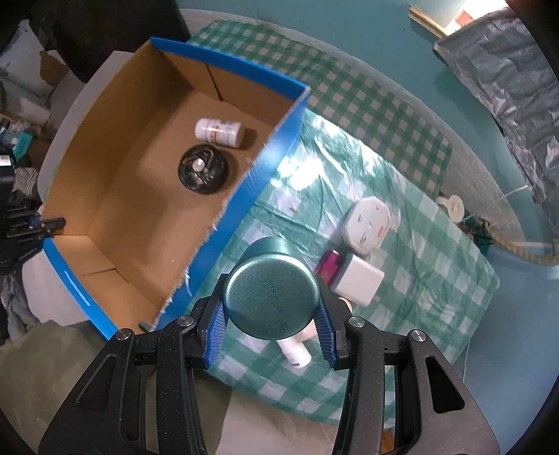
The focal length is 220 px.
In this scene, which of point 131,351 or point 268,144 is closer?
point 131,351

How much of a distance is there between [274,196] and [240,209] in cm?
6.3

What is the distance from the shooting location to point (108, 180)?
263 millimetres

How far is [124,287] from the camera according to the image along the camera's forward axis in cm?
24.4

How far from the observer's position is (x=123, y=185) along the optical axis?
26.9cm

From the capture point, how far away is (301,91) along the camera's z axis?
0.512ft

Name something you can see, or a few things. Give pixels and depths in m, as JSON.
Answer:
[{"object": "white octagonal box", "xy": [367, 224], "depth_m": 0.236}, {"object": "pink tube", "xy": [328, 264], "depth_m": 0.246}, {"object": "disc", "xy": [203, 170], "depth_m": 0.237}, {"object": "white square box", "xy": [358, 280], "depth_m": 0.229}, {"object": "teal metal can", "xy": [271, 296], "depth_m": 0.089}, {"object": "white bottle", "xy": [295, 352], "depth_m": 0.229}]

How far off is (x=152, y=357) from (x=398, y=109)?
0.854m

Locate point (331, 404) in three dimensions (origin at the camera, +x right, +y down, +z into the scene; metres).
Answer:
(0.096, 0.283, 0.246)

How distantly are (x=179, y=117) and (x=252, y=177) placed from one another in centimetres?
19.3

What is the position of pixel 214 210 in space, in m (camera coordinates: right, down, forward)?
(-0.070, -0.020, 0.263)

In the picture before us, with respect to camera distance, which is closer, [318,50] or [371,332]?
[371,332]

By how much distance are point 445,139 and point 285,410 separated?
94.0cm

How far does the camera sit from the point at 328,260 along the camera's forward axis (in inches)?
9.70

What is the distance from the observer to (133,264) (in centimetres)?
26.5

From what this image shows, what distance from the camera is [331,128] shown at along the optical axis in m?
0.258

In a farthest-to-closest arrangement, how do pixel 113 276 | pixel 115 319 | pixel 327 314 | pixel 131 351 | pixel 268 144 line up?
pixel 113 276, pixel 115 319, pixel 268 144, pixel 327 314, pixel 131 351

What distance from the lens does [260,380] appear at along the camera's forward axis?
0.828ft
